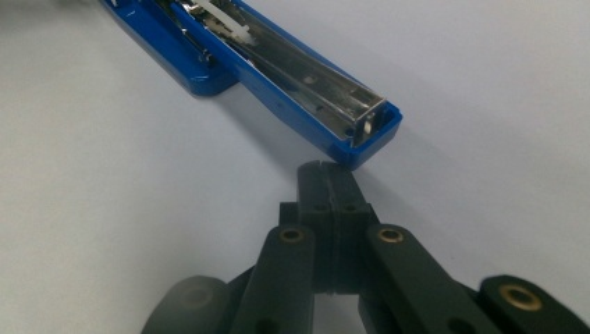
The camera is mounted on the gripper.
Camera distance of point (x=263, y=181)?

Close to 0.126m.

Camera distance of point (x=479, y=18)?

Close to 0.175m.

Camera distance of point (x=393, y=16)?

Close to 0.178m.

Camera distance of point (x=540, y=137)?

Close to 0.134m.

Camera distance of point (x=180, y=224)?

Close to 0.118m.

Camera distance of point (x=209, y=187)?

Close to 0.126m.

